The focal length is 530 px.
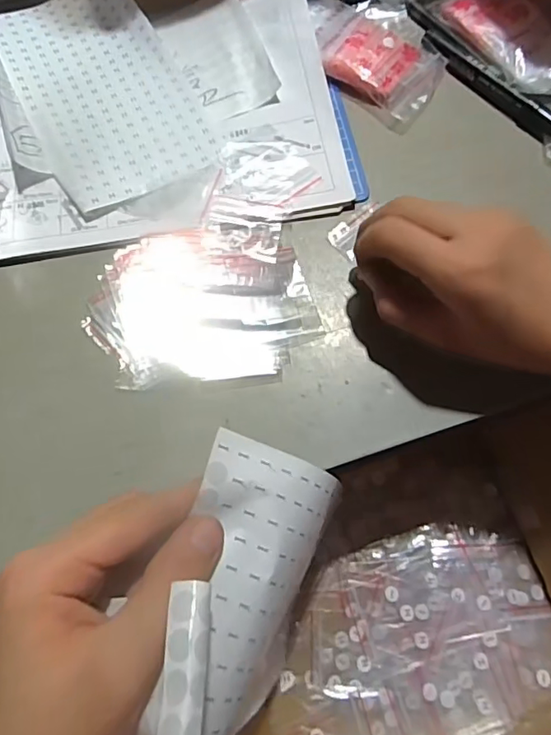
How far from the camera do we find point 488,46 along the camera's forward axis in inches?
14.96

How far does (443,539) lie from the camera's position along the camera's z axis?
437 millimetres

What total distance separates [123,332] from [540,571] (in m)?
0.359

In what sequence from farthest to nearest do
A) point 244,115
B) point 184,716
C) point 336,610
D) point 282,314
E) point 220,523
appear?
point 336,610, point 244,115, point 282,314, point 220,523, point 184,716

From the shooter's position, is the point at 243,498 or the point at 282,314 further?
the point at 282,314

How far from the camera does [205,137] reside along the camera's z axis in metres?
0.378

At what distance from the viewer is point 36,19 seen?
0.425 metres

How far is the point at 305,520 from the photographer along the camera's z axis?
272 mm

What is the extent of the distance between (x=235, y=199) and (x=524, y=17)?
270 millimetres

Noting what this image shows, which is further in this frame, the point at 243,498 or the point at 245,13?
the point at 245,13

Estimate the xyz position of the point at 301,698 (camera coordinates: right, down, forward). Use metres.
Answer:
(0.019, 0.233, 0.416)

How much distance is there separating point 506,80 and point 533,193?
0.098 metres

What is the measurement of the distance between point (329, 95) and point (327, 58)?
1.24 inches

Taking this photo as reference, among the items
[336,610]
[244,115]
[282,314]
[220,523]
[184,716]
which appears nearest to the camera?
[184,716]

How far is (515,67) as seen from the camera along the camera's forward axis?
377 mm

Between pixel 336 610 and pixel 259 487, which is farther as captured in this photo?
pixel 336 610

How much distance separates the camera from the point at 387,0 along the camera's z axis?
16.22 inches

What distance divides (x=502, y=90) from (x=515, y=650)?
413 millimetres

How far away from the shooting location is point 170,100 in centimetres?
39.0

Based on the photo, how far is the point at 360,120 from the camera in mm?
384

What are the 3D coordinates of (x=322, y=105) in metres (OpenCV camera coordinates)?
(0.036, -0.201, 0.377)

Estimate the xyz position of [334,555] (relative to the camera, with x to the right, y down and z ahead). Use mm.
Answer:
(47, 144, 442)

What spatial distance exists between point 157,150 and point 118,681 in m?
0.326
